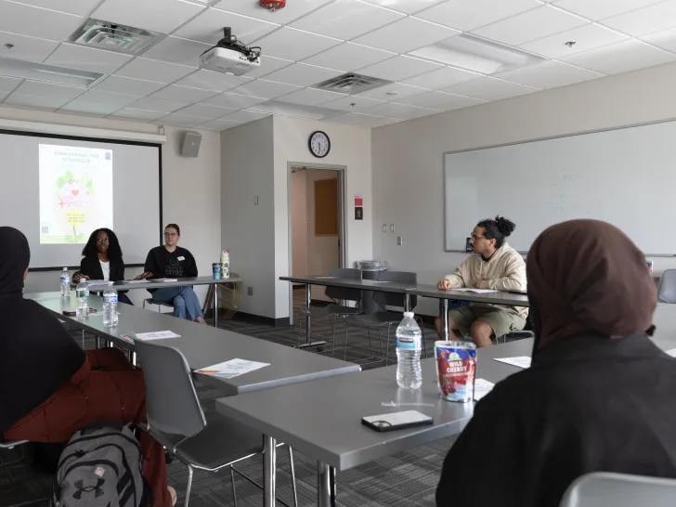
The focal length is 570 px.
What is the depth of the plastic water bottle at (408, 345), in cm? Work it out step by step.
Endpoints: (409, 311), (408, 388)
True size ≈ 22.5 cm
Apparent size = √((409 - 408)² + (388 - 311)²) = 77 px
Depth = focal length · true size / apparent size = 570 · 22.5 / 77 = 166.6 cm
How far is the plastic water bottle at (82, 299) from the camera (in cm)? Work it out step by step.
Endpoints: (82, 278), (83, 320)
True size ≈ 24.1 cm
Apparent size = √((83 - 82)² + (320 - 278)²) = 42 px
Depth = focal length · true size / apparent size = 570 · 24.1 / 42 = 327.1 cm
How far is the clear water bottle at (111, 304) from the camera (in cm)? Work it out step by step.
Endpoints: (110, 281), (110, 327)
True size ≈ 24.4 cm
Apparent size = 327 - 281 = 46 px
Depth = focal length · true size / apparent size = 570 · 24.4 / 46 = 302.3 cm
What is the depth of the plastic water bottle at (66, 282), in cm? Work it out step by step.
Endpoints: (65, 267), (65, 297)
True size ≈ 22.2 cm
Apparent size = 297 - 267 = 30 px
Depth = focal length · true size / apparent size = 570 · 22.2 / 30 = 421.8 cm
